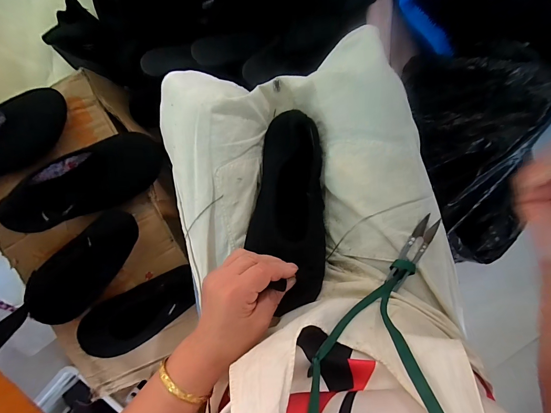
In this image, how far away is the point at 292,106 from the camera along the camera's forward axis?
1.427 ft

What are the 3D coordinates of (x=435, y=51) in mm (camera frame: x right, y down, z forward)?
(313, -301, 577)

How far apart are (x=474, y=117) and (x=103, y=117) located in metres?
0.663

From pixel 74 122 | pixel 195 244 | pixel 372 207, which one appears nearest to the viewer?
pixel 372 207

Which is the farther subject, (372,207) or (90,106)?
(90,106)

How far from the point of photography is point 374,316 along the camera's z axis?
0.296 meters

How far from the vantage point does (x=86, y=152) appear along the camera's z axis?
0.518 metres

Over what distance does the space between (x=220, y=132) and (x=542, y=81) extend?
1.613 ft

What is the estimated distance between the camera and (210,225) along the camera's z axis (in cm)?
36.5

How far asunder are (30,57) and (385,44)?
0.937 metres

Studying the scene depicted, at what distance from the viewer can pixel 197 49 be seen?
21.36 inches

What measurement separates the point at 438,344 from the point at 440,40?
60.3 centimetres

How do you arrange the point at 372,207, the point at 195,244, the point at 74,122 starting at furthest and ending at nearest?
the point at 74,122 → the point at 195,244 → the point at 372,207

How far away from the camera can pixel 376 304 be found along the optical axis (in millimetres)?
310

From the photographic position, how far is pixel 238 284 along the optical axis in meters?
0.269

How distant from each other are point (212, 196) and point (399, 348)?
0.837 ft

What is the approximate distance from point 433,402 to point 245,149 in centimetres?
31.1

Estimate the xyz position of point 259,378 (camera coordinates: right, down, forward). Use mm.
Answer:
(-12, 130, 214)

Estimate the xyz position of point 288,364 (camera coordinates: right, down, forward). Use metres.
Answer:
(0.010, 0.121, 0.216)

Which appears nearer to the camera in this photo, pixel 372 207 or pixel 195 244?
pixel 372 207

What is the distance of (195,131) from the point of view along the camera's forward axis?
0.358 metres

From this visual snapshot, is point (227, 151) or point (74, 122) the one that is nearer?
point (227, 151)

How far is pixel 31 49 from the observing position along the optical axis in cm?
86.3
